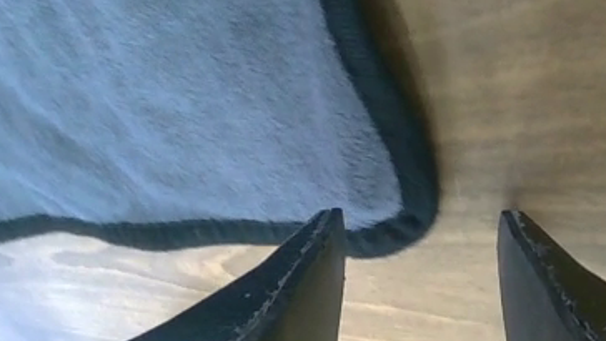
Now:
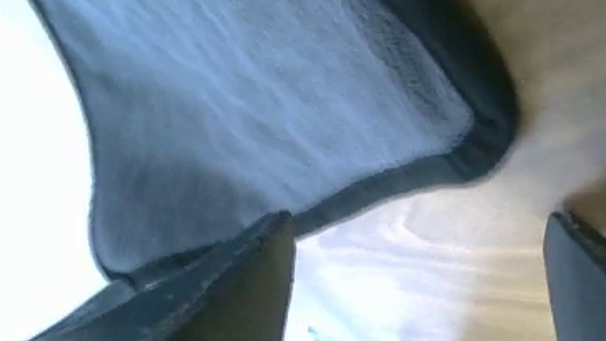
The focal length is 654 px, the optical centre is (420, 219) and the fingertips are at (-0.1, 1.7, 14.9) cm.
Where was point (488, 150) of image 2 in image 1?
[398, 237]
